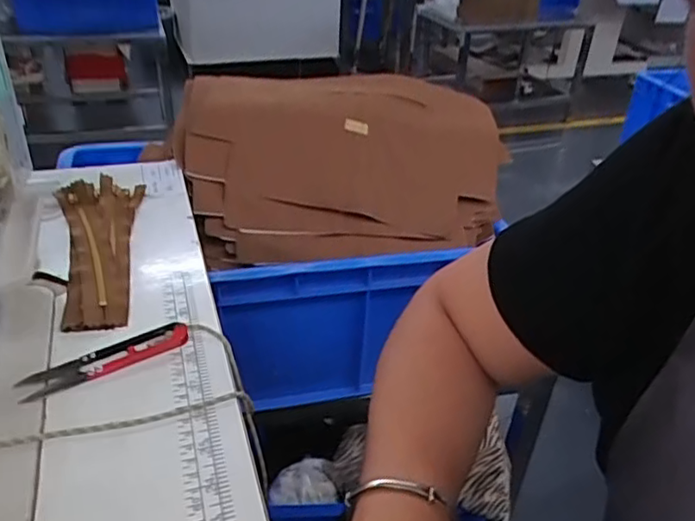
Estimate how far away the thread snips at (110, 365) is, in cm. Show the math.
Opposite edges: (20, 399), (189, 336)
True size ≈ 11.9 cm
Apparent size = √((189 - 20)² + (399 - 336)²) = 180 px
Focal length ≈ 610 px
Depth = focal length · true size / apparent size = 610 · 11.9 / 180 = 40.3 cm
